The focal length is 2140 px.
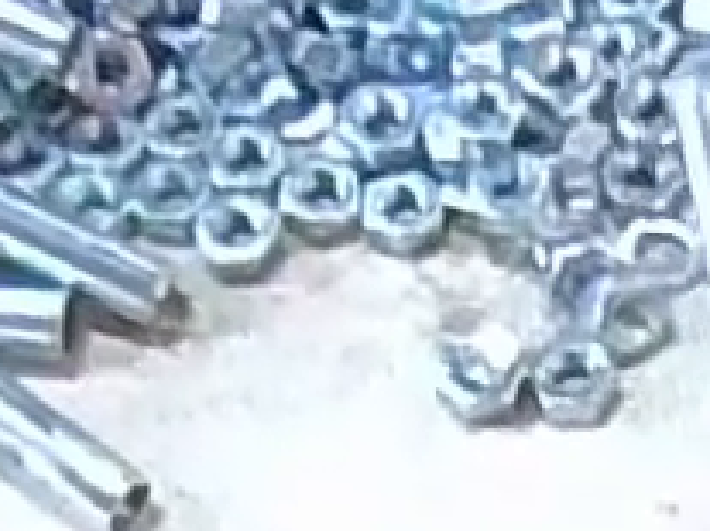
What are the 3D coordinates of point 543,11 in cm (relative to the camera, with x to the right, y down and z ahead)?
(3.3, -4.4, 36.8)

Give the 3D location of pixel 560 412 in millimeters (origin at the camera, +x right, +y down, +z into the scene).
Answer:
(33, 24, 345)

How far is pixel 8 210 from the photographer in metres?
0.36

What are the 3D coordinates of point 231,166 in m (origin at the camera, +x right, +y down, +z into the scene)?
(-0.021, -0.017, 0.368)

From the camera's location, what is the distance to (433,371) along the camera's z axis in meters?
0.35

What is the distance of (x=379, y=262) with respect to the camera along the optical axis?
1.192 feet

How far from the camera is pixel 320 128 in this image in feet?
1.22

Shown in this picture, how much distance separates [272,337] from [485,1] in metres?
0.07

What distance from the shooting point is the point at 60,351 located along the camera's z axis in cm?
35.2

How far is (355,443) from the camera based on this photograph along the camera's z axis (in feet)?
1.14

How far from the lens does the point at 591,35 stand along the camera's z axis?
0.37 m

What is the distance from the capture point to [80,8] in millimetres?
369

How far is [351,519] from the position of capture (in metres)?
0.34

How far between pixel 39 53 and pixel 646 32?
0.10 m
